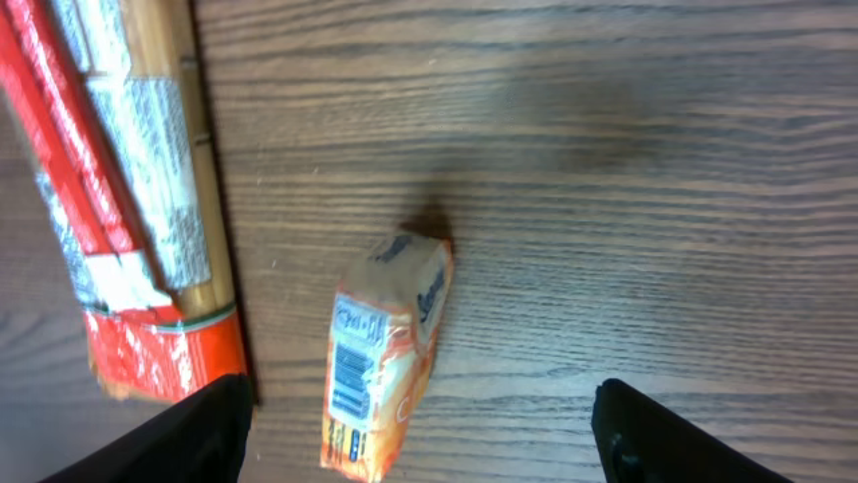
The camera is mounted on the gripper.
* **the barcode left-right relation to gripper:** Left.
